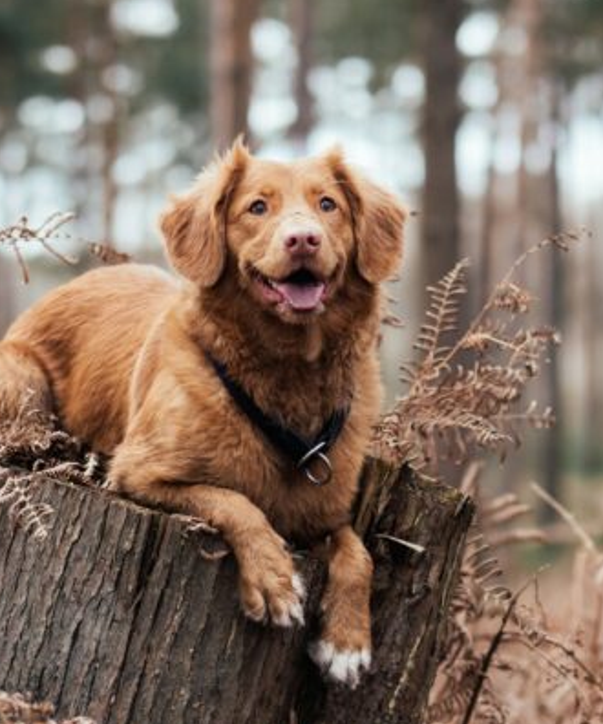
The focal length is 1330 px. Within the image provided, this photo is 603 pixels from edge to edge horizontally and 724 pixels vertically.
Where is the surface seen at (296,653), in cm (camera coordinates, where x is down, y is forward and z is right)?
(83, 381, -1)

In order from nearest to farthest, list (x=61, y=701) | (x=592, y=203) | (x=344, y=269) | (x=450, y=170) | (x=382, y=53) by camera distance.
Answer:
(x=61, y=701)
(x=344, y=269)
(x=450, y=170)
(x=382, y=53)
(x=592, y=203)

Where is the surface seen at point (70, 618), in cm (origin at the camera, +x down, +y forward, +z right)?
(69, 359, -62)

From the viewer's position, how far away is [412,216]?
4559mm

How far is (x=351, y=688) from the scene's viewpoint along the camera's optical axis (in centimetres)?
388

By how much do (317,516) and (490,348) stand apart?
1148 millimetres

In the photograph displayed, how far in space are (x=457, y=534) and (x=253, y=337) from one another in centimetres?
88

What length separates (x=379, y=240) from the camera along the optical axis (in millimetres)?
4360

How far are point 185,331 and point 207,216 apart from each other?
0.38 meters

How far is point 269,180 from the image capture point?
14.2 feet

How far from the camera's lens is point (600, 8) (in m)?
25.7

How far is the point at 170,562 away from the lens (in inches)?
142

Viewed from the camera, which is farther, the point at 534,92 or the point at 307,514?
the point at 534,92

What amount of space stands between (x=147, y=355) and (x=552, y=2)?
2307 centimetres

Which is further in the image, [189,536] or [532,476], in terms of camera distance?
[532,476]

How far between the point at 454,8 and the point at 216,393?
7.55 m

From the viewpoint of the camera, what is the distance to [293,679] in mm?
3804

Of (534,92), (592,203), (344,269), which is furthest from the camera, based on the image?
(592,203)

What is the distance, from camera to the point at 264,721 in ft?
12.0

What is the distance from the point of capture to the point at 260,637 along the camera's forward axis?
367 cm

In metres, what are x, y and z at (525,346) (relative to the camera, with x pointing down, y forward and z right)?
(-0.05, 4.51, 0.76)

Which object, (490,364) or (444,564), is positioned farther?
(490,364)

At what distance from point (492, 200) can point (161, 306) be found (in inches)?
809
